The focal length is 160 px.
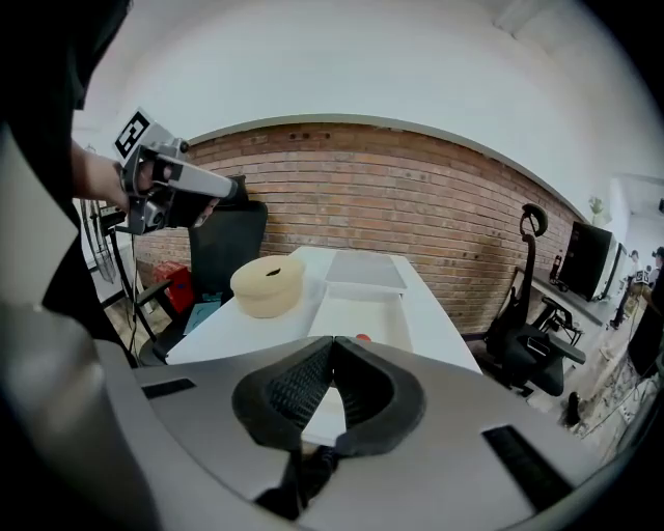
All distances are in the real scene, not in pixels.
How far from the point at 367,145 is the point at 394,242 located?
1.842 ft

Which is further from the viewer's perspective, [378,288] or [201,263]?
[201,263]

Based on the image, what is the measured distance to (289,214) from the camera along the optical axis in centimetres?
88.3

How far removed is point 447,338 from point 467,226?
0.870 m

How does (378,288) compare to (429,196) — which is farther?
(429,196)

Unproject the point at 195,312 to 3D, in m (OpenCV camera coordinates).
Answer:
(-0.705, 0.262, 0.633)

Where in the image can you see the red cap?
(361, 337)

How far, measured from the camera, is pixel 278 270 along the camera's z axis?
16.55 inches

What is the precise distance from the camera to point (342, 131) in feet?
2.298

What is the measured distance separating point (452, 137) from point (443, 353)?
0.972m

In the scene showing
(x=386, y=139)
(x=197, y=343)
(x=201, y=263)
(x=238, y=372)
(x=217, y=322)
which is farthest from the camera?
(x=201, y=263)

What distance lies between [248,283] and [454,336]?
1.630ft

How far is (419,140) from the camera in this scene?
0.670m

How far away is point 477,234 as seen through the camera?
805mm

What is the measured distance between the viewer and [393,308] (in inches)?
13.73

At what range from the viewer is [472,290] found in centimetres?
94.4

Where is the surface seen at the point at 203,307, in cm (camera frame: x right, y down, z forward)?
(-69.2, 24.6, 68.5)

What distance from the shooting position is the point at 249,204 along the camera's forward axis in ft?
2.524
